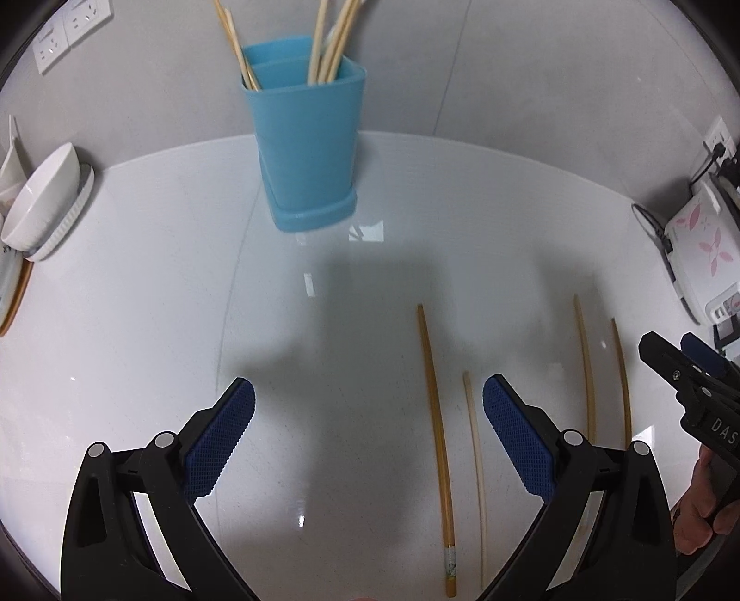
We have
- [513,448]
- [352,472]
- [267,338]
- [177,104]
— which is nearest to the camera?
[513,448]

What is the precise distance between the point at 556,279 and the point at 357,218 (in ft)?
0.693

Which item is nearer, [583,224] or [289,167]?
[289,167]

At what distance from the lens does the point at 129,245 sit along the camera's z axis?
22.4 cm

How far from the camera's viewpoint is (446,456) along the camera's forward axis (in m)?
0.177

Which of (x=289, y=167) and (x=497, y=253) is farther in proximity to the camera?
(x=497, y=253)

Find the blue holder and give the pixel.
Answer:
(305, 153)

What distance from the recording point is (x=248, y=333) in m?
0.202

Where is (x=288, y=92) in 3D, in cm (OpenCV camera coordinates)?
(-4.2, -11.7, 12.1)

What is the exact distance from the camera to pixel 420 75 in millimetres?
233

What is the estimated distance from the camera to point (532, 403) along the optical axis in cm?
19.6

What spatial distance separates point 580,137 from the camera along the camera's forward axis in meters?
0.267

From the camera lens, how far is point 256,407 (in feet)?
0.594

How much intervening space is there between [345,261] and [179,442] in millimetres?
189

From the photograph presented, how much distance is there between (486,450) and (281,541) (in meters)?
0.165

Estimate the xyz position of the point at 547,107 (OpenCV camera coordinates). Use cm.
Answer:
(23.1, -25.1, 24.0)

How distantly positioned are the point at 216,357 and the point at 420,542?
0.206m

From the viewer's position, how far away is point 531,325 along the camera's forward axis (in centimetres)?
22.4
